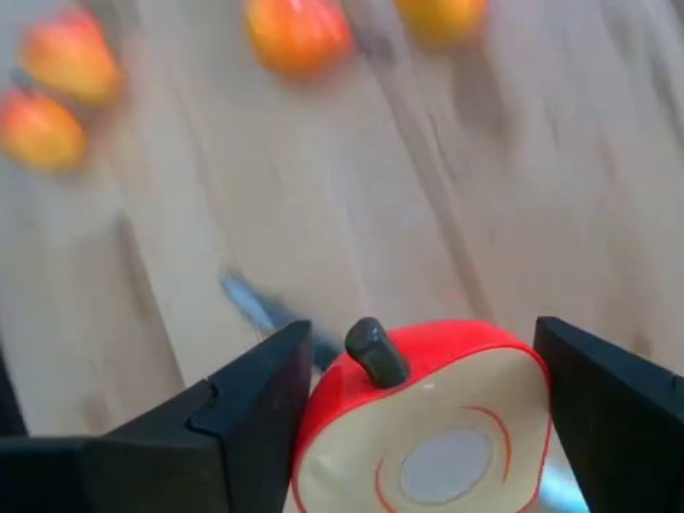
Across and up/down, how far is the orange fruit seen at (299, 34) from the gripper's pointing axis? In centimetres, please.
4 cm to the left and 7 cm up

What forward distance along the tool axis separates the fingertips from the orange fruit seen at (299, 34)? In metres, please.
0.08 m

